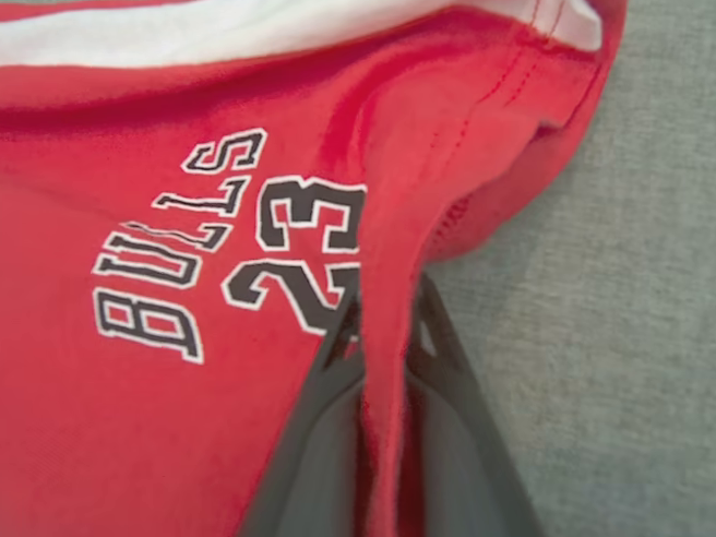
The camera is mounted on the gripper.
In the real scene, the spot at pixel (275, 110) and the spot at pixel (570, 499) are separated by 10.9 centimetres, point to point.
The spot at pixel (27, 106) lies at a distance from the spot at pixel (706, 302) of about 17.1 centimetres.
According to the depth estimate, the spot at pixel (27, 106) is 14.2 centimetres from the camera.
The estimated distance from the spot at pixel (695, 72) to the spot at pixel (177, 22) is 13.0 centimetres.
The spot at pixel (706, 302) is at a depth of 11.1 centimetres.
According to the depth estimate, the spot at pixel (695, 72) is 12.6 centimetres from the camera.
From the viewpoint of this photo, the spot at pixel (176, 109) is 13.9 centimetres away.
